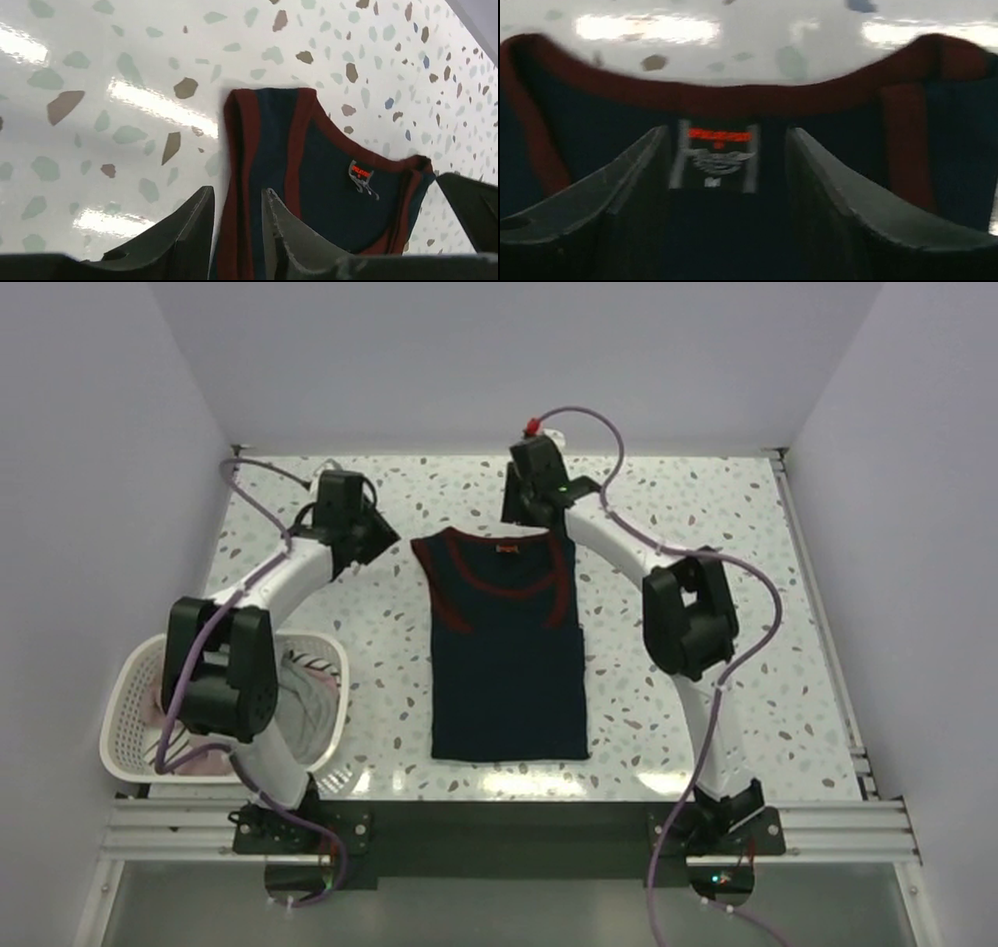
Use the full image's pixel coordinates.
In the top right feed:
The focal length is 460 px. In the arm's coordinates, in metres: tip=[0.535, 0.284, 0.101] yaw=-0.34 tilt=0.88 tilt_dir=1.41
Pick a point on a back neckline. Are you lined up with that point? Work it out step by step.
Back neckline: pixel (733, 94)
Where the gripper would land if lowered vertically: (762, 118)
Offset right in the picture ≈ -0.015 m
Offset up in the picture ≈ 0.012 m
Picture right, in the arm's axes = (cos(yaw), sin(yaw)) = (cos(-0.34), sin(-0.34)) = (0.943, -0.333)
Picture up, in the arm's axes = (-sin(yaw), cos(yaw)) = (0.333, 0.943)
Move = offset right * picture right + offset up * picture up = -0.015 * (0.943, -0.333) + 0.012 * (0.333, 0.943) = (-0.010, 0.016) m
Target = tip + move = (0.535, 0.284) + (-0.010, 0.016) = (0.525, 0.300) m
Distance to move = sqrt((-0.010)^2 + 0.016^2) = 0.019 m
Lined up (within 0.02 m)? 0.019 < 0.02, so yes
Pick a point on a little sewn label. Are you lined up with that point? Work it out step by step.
Little sewn label: pixel (717, 152)
Where the gripper would land if lowered vertically: (762, 118)
Offset right in the picture ≈ -0.023 m
Offset up in the picture ≈ -0.017 m
Picture right, in the arm's axes = (cos(yaw), sin(yaw)) = (cos(-0.34), sin(-0.34)) = (0.943, -0.333)
Picture up, in the arm's axes = (-sin(yaw), cos(yaw)) = (0.333, 0.943)
Move = offset right * picture right + offset up * picture up = -0.023 * (0.943, -0.333) + (-0.017) * (0.333, 0.943) = (-0.027, -0.008) m
Target = tip + move = (0.535, 0.284) + (-0.027, -0.008) = (0.508, 0.276) m
Distance to move = sqrt((-0.027)^2 + (-0.008)^2) = 0.028 m
Lined up (within 0.02 m)? 0.028 >= 0.02, so no
